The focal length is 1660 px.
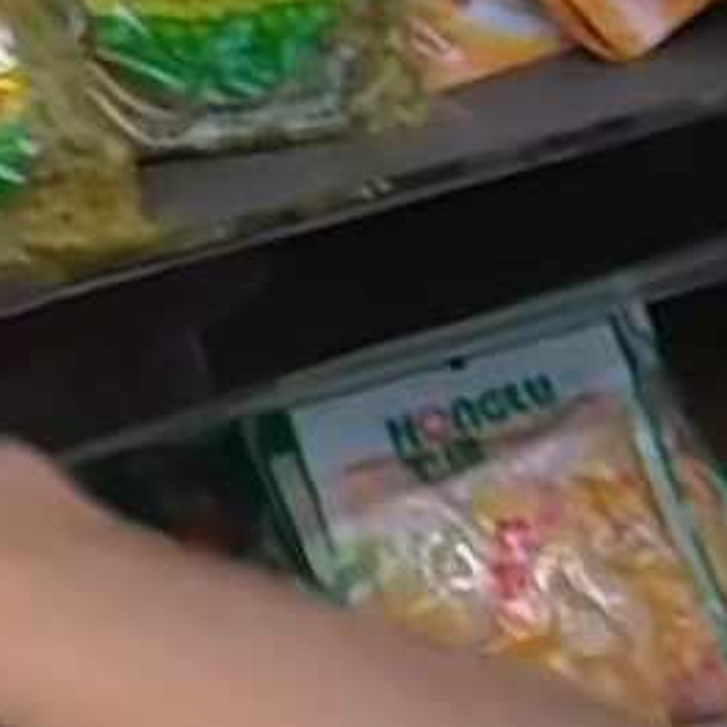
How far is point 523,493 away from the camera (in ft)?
1.999

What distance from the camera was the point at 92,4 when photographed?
548 millimetres

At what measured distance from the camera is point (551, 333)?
0.632 metres

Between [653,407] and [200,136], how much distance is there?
21.9 cm

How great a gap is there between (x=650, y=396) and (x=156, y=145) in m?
0.227

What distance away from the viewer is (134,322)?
3.454 ft

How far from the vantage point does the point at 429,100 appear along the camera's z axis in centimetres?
55.5

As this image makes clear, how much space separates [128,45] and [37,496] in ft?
0.743

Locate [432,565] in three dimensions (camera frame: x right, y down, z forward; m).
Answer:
(0.025, 0.070, 0.595)

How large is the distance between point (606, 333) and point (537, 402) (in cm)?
4.0

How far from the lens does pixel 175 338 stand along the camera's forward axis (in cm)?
106.6

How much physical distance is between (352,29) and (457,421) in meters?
0.155

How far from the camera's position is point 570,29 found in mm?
598

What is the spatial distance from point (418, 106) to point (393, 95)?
0.010 metres

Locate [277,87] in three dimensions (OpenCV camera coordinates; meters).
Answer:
(-0.028, -0.091, 0.543)

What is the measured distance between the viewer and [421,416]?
2.023 feet

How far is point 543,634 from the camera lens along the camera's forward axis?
589 millimetres

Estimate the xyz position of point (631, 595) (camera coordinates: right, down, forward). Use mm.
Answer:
(96, 82, 597)
